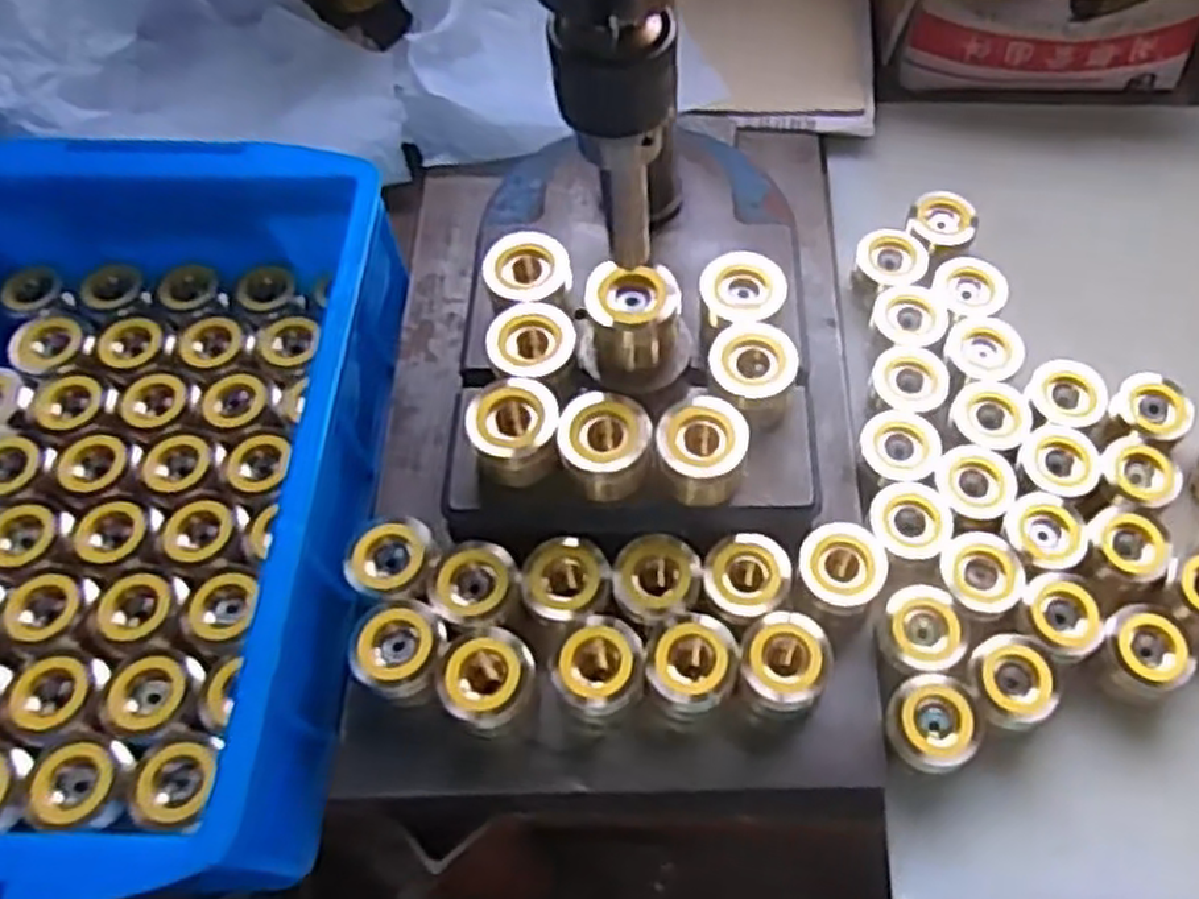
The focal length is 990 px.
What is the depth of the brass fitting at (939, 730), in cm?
45.9
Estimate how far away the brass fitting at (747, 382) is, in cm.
47.7
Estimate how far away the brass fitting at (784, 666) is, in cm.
45.4
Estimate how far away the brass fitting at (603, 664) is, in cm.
45.0
